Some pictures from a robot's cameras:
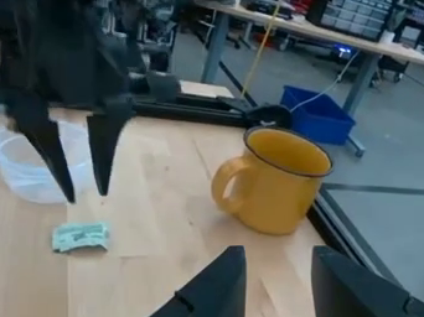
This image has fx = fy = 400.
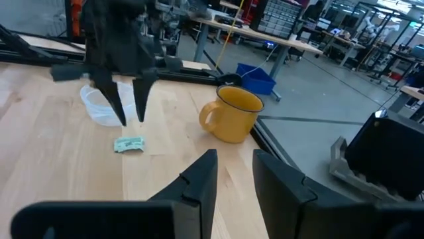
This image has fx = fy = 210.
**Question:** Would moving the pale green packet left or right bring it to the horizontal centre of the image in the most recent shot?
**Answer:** right

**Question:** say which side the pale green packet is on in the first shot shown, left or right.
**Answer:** left

